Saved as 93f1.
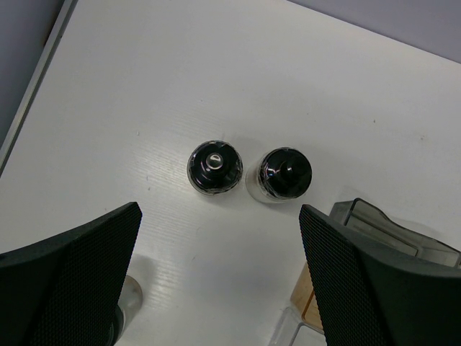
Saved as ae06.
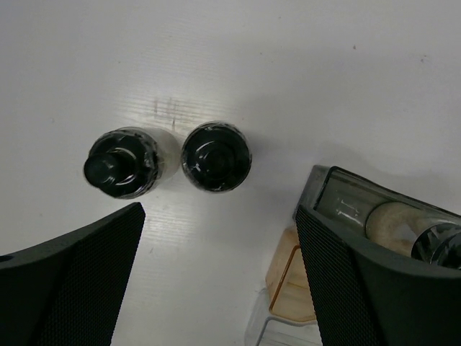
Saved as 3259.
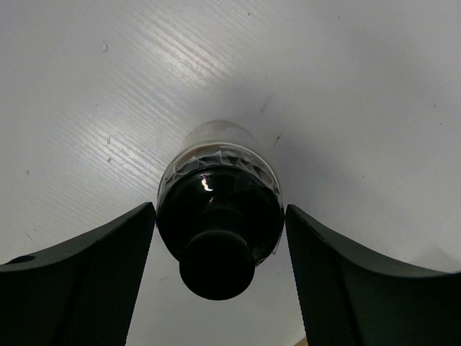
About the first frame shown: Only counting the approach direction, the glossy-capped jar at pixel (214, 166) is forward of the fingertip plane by 4 inches.
